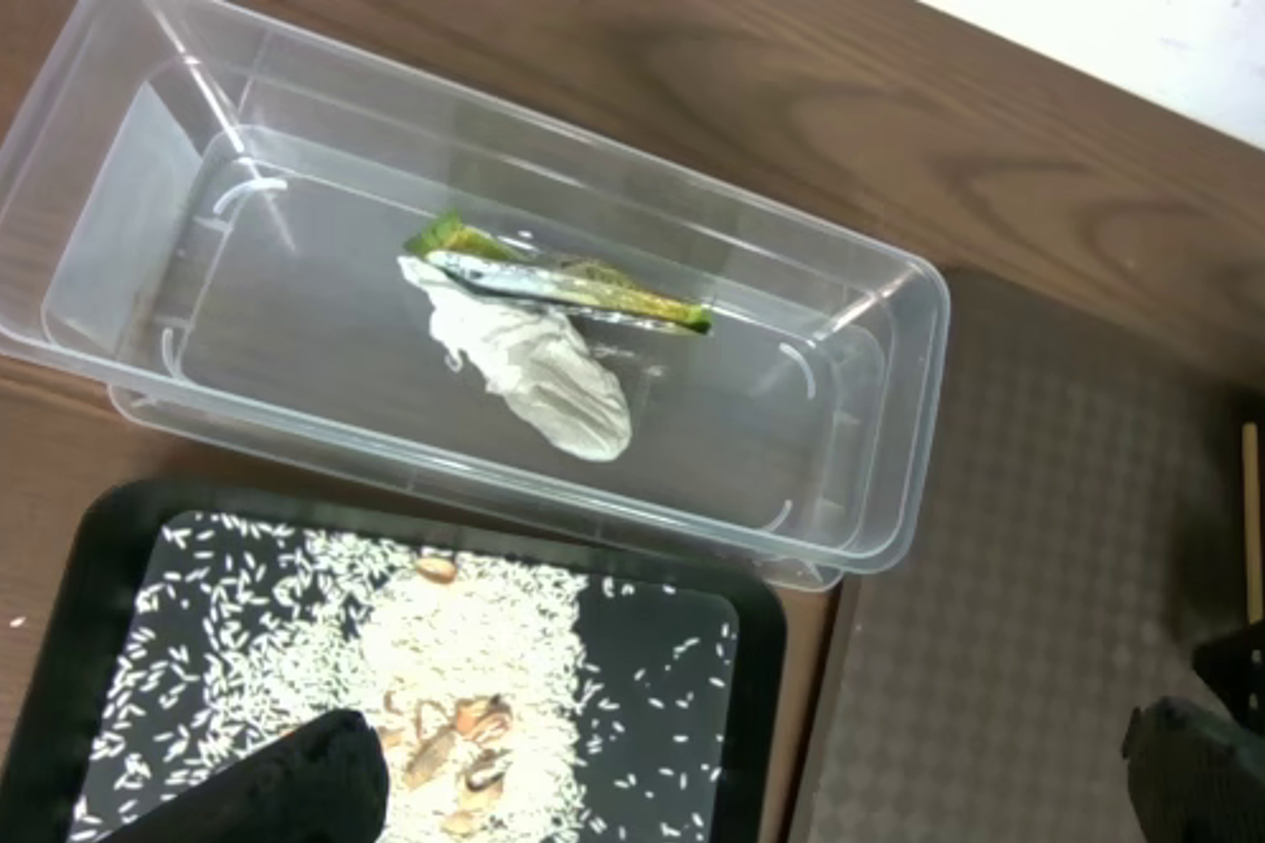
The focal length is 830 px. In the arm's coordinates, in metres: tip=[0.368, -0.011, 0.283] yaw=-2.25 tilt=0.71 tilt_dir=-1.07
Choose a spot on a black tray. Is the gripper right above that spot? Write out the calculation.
Black tray: at (44, 773)
Going straight down, the gripper lands at: (539, 651)
Error right in the image ≈ -0.175 m
Error up in the image ≈ -0.043 m
Image right, in the arm's axes = (cos(yaw), sin(yaw)) = (cos(-2.25), sin(-2.25)) = (-0.628, -0.778)
Image up, in the arm's axes = (-sin(yaw), cos(yaw)) = (0.778, -0.628)
Move = error right · image right + error up · image up = -0.175 · (-0.628, -0.778) + (-0.043) · (0.778, -0.628) = (0.076, 0.163) m
Target = tip + move = (0.368, -0.011) + (0.076, 0.163) = (0.444, 0.152) m
Length of the move = √(0.076² + 0.163²) = 0.180 m
Lined up (within 0.02 m)? 0.180 ≥ 0.02, so no
